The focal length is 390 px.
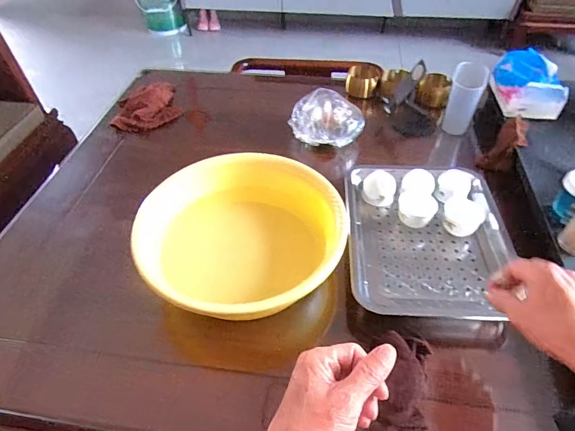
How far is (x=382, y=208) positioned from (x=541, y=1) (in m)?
2.162

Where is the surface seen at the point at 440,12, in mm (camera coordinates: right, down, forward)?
(853, -1134, 2183)

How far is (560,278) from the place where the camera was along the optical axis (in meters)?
0.369

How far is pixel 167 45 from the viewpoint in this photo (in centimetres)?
261.0

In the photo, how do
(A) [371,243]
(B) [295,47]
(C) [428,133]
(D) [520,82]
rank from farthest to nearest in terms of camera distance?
(B) [295,47] > (C) [428,133] > (D) [520,82] > (A) [371,243]

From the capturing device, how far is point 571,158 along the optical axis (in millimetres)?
715

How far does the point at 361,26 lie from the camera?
247.8cm

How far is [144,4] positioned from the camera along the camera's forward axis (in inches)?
92.91

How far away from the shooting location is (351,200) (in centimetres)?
64.5

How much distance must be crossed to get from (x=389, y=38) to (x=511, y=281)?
2405mm

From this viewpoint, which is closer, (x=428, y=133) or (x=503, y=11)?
(x=428, y=133)

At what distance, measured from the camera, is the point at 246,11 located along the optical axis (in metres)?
2.389

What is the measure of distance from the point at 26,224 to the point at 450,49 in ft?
8.034

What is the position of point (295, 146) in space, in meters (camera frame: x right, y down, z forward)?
(0.019, -0.157, 0.883)

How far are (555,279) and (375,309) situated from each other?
20.9 cm

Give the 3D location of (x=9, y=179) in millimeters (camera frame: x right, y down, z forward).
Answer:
(-773, -100, 1085)

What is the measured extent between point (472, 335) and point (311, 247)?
10.33 inches

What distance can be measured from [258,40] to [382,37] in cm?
81.4

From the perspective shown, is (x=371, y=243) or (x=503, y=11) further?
(x=503, y=11)

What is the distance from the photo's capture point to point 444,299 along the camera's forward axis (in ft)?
1.758

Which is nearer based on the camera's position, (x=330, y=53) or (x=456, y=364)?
(x=456, y=364)

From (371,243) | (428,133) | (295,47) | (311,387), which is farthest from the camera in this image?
(295,47)

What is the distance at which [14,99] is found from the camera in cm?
111.5
